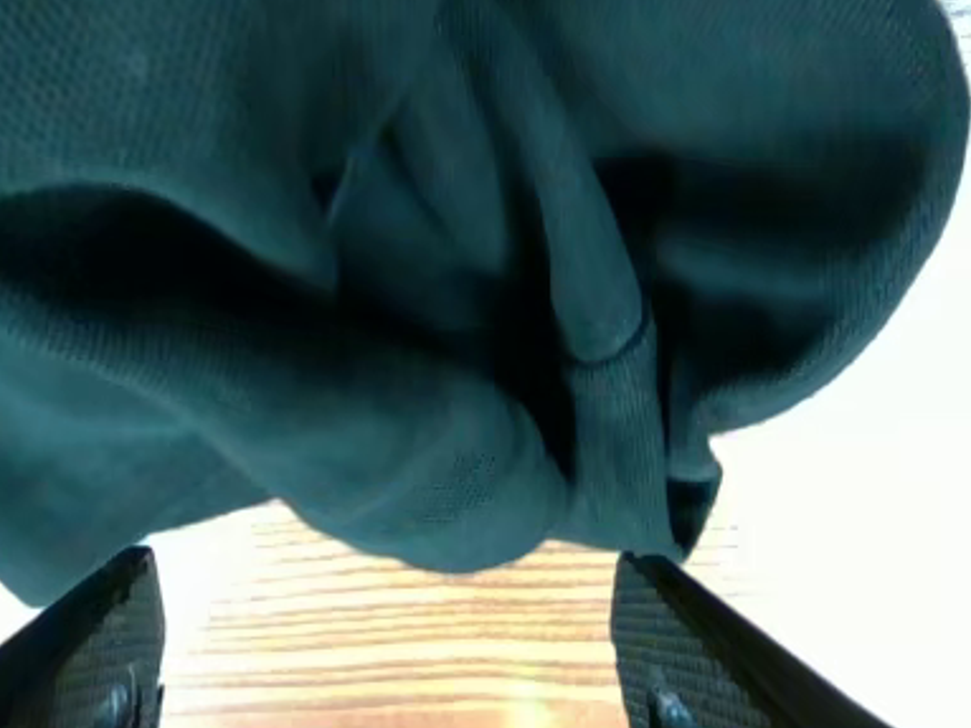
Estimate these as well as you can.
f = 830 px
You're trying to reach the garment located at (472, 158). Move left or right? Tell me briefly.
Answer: Right, judging by the image.
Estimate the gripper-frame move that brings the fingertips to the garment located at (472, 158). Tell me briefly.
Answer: Go 1.1 cm right, 3.3 cm up and 6.3 cm forward.
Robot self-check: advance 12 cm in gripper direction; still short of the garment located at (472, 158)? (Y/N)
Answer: N.
